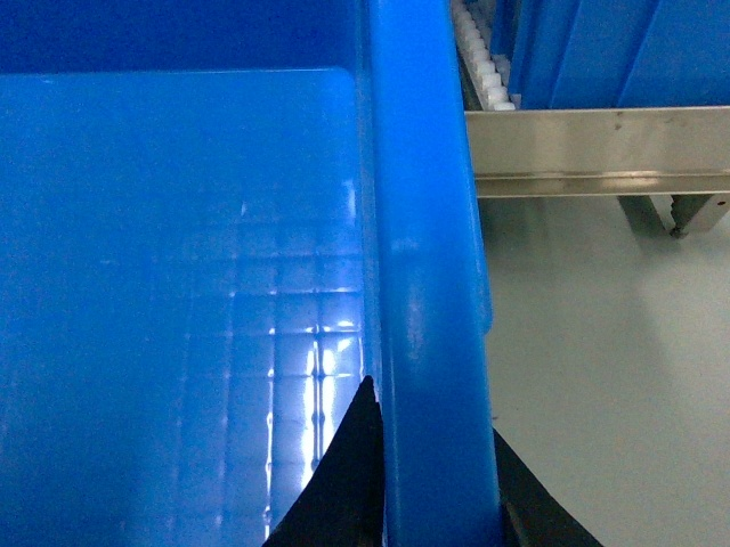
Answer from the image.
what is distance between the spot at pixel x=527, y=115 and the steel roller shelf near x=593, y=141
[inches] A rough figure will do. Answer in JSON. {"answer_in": 3}
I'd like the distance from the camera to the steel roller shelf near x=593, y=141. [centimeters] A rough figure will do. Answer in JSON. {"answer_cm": 49}
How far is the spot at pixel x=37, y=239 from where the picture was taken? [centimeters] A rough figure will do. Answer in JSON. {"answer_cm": 24}
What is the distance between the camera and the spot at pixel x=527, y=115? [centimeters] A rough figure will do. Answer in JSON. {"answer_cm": 47}
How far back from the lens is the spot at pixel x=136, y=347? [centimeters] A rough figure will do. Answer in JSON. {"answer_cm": 23}
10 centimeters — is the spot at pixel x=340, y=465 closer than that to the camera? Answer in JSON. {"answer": true}
